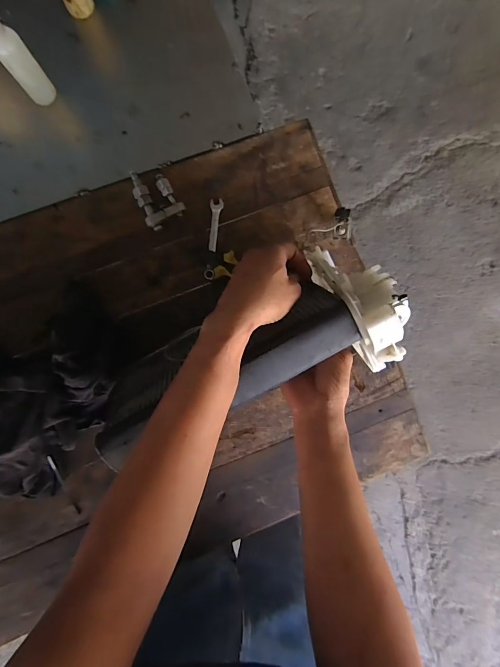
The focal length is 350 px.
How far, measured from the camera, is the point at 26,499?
545 millimetres

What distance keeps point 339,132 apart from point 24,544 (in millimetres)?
1520

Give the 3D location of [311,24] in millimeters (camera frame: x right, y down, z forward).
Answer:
(237, -1190, 1281)

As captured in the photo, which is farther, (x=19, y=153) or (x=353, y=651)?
(x=19, y=153)

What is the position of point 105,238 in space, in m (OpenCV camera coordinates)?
(-0.228, -0.150, 0.539)

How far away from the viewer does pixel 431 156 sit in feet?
4.465

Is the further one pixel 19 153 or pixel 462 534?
pixel 462 534

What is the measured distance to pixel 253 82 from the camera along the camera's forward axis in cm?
129.3

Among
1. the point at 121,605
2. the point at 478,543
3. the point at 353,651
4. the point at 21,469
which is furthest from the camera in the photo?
the point at 478,543

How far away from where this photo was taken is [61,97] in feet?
1.769

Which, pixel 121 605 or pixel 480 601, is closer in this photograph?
pixel 121 605

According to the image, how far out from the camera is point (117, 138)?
541 mm

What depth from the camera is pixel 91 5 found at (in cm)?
51.6

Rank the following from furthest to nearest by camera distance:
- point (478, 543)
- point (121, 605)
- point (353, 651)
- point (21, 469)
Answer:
point (478, 543)
point (21, 469)
point (353, 651)
point (121, 605)

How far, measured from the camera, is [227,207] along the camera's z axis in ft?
1.845

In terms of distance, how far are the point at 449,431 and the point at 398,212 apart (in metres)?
0.858

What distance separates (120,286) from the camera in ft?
1.744

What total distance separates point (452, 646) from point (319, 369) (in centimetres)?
154.8

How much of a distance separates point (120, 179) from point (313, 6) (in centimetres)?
131.8

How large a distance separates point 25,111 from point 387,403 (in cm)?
76.2

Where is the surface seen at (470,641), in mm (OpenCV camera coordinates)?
(794, 1107, 1325)

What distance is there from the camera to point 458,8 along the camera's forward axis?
1.325 meters

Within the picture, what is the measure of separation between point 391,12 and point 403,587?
2.203m
